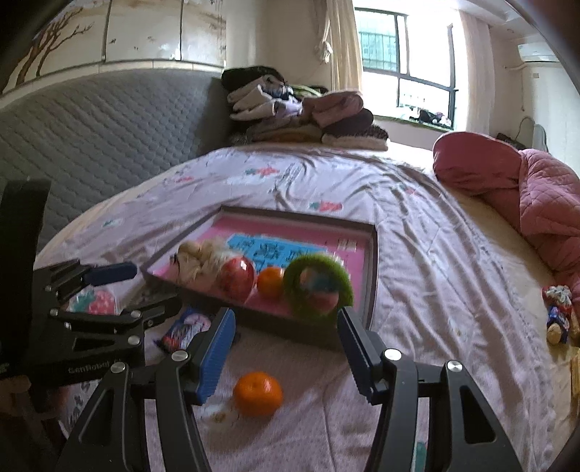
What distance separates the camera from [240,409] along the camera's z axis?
14.2 cm

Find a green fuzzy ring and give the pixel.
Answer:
(317, 287)

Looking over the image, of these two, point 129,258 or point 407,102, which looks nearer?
point 129,258

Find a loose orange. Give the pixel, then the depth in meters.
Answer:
[258,393], 0.144 meters

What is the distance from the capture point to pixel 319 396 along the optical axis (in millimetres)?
163

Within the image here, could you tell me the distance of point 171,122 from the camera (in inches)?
33.34

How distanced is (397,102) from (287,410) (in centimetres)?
364.5

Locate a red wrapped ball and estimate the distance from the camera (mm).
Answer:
[237,278], 226 mm

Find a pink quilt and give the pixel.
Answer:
(537,196)

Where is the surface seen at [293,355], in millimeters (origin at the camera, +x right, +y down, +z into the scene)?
(6, 97, 199)

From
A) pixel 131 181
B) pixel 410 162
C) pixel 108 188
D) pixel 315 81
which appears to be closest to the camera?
pixel 108 188

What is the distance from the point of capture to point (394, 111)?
2318mm

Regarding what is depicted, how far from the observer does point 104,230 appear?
405 mm

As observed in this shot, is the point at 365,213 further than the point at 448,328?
Yes

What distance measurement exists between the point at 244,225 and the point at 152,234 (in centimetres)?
19.2

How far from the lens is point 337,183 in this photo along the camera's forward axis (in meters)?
0.58

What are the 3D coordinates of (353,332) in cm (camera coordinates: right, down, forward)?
(3.0, 3.5, 9.3)

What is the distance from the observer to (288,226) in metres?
0.40

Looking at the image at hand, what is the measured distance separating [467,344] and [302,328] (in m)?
0.20

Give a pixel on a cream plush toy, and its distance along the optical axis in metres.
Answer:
(198, 263), 0.264 metres

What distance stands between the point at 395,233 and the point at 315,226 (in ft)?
0.50

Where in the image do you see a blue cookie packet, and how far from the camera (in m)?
[183,330], 0.191 m

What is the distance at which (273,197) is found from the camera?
0.51m
